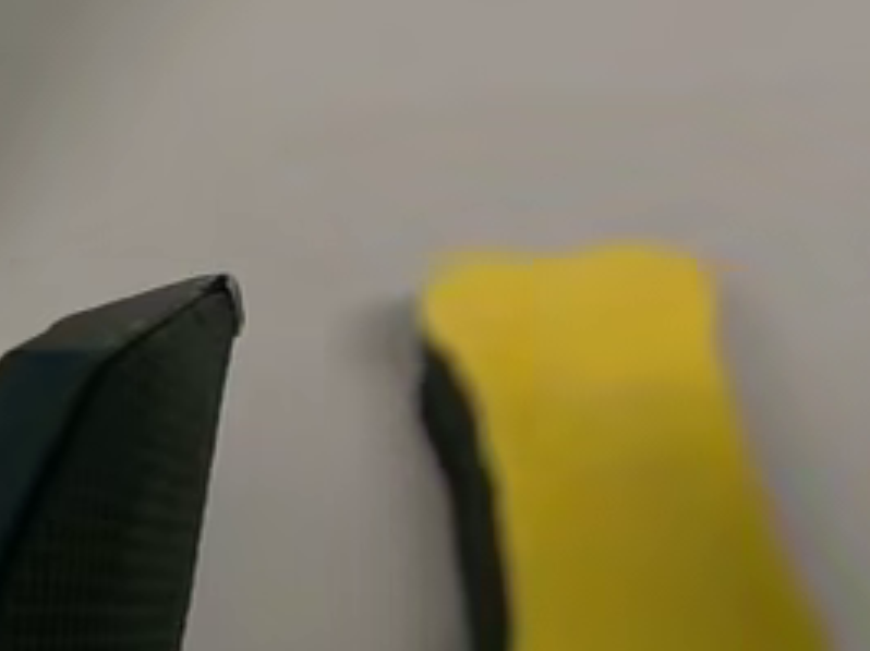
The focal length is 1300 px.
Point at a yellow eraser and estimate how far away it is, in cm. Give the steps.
Location: (623, 531)
Edges: (461, 573), (778, 524)
Size in the image = sqrt((778 - 461)**2 + (573 - 524)**2) = 321 px
Actual size ~ 3.8 cm
Depth = focal length * actual size / size in the image = 1300 * 3.8 / 321 = 15.4 cm
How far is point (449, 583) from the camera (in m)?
0.160
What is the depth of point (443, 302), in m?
0.165
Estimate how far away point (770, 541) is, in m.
0.145
